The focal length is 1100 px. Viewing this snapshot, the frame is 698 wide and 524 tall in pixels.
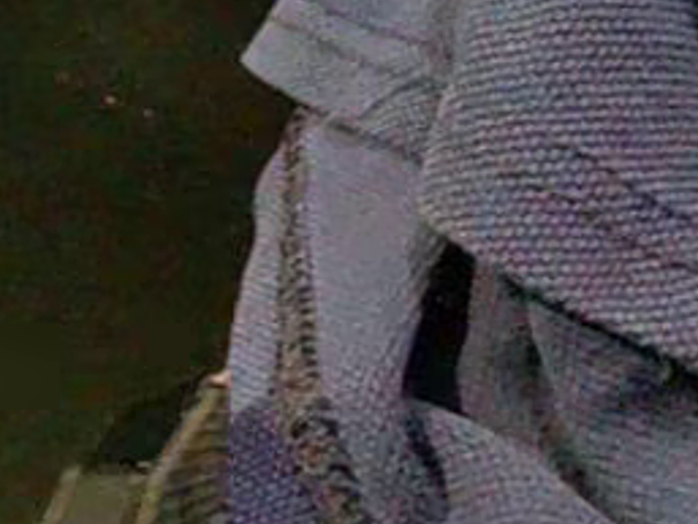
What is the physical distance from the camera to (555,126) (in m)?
0.106

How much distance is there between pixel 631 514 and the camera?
10.2cm

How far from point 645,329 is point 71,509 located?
5.3 centimetres

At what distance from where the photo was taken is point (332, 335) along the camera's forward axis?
0.382 feet

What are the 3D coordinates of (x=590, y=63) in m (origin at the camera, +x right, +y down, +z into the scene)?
(0.023, -0.019, 0.105)

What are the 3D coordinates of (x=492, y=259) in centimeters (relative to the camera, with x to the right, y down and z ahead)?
(1.4, 0.0, 10.6)

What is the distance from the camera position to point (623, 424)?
10.5cm

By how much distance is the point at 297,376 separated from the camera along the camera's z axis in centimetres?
11.6

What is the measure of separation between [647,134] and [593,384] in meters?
0.025

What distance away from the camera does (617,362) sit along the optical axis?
4.10 inches

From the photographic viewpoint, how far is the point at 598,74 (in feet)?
0.345

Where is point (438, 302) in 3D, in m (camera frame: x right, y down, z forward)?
(0.009, 0.004, 0.114)

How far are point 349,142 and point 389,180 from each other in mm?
12

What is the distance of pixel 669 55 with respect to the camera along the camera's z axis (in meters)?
0.106

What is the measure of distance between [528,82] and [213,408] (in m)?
0.043

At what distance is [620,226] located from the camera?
10.7 centimetres
